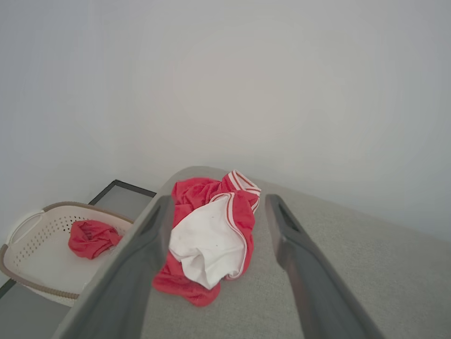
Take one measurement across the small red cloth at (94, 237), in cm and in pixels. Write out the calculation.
Physical size: about 10.7 cm
Edge pixels: (89, 259), (99, 221)
Size in pixels = sqrt((99 - 89)^2 + (259 - 221)^2) = 39 px
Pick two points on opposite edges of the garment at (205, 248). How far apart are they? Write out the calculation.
Physical size: about 20.2 cm
Edge pixels: (194, 304), (220, 181)
Size in pixels = sqrt((220 - 194)^2 + (304 - 181)^2) = 126 px
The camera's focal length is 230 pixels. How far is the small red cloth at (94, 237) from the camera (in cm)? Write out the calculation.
Distance = focal length * physical size / size in pixels = 230 * 10.7 / 39 = 63.1 cm
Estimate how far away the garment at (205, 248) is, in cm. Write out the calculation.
Distance = focal length * physical size / size in pixels = 230 * 20.2 / 126 = 36.9 cm
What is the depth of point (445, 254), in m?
0.437
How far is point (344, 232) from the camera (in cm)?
44.9
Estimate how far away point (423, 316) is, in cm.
32.7
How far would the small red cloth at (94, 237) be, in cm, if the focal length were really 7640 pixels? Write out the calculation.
Distance = focal length * physical size / size in pixels = 7640 * 10.7 / 39 = 2096.1 cm
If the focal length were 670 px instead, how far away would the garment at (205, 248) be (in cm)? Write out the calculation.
Distance = focal length * physical size / size in pixels = 670 * 20.2 / 126 = 107.4 cm
